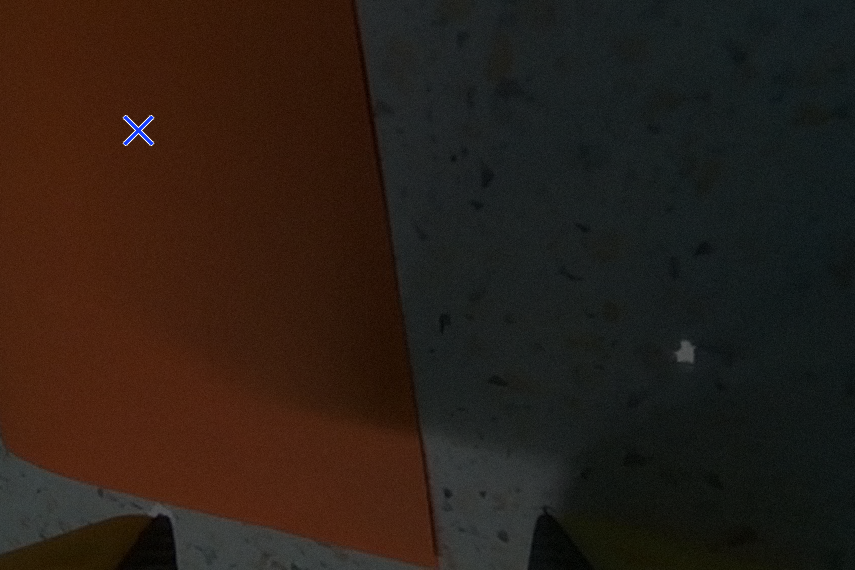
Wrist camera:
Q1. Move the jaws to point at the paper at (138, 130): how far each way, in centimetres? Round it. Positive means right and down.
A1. (-3, -4)

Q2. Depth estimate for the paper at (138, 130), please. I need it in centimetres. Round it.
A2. 11

